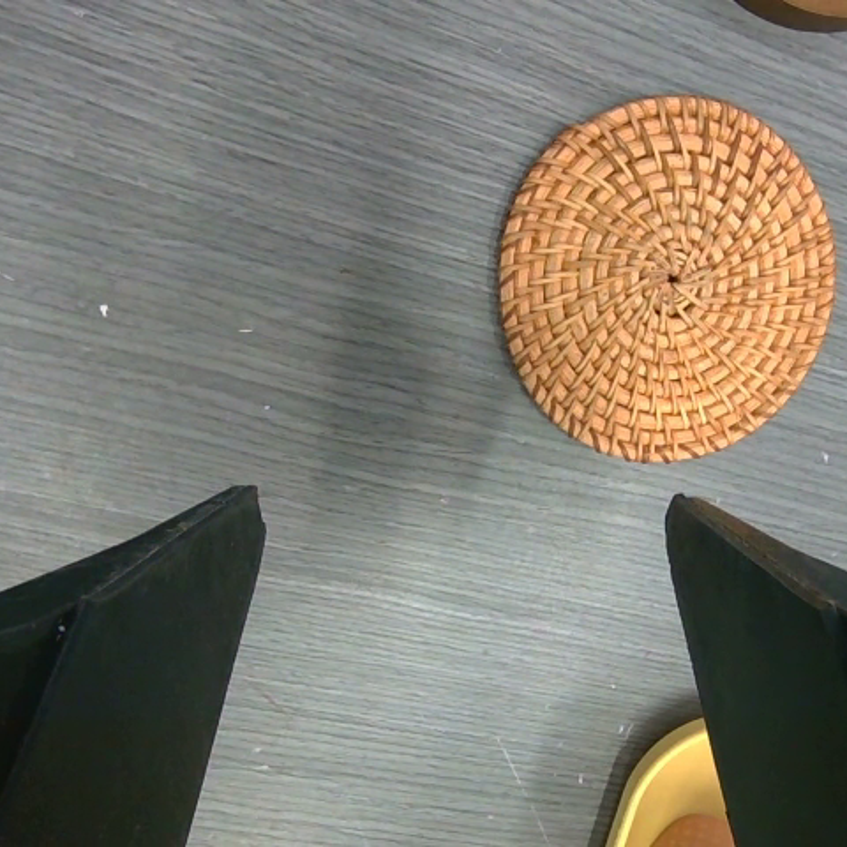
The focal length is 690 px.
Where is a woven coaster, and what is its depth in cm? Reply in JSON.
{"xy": [667, 242], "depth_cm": 20.1}
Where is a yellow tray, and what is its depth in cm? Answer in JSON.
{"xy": [674, 784], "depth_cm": 23.0}
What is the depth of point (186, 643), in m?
0.109
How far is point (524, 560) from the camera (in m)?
0.217
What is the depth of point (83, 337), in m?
0.183
